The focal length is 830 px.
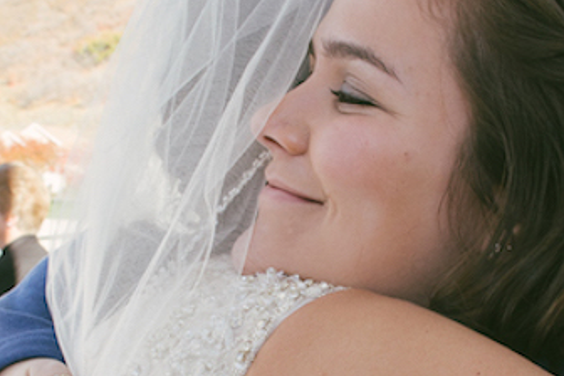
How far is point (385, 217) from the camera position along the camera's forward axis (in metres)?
1.10

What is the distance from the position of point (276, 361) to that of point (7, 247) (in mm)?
4117

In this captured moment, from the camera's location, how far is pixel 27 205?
16.2 feet

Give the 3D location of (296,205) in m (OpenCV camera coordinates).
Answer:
(0.02, 0.03, 1.14)

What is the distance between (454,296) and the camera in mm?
1092

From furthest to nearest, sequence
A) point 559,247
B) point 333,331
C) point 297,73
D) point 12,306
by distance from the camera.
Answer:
1. point 12,306
2. point 297,73
3. point 559,247
4. point 333,331

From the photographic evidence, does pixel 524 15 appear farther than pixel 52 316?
No

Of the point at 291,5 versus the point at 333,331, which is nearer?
the point at 333,331

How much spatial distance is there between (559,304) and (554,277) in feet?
0.20

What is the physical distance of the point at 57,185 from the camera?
1.42 m

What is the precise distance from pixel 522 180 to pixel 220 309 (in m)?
0.44

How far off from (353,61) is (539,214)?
324mm

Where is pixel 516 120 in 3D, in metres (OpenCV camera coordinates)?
(0.31, -0.09, 1.11)

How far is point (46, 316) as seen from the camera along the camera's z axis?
4.83 feet

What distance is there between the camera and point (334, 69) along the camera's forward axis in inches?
46.1

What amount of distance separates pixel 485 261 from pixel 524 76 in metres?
0.25

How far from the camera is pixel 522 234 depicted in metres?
1.10

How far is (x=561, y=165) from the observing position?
111 centimetres

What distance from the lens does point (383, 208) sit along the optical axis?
1098 millimetres

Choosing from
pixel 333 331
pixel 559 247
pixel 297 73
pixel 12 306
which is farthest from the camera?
pixel 12 306

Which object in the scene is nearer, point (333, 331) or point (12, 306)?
point (333, 331)

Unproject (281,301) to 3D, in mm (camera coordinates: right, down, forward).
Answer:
(-1, 132, 958)

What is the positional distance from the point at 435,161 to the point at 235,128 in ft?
0.94
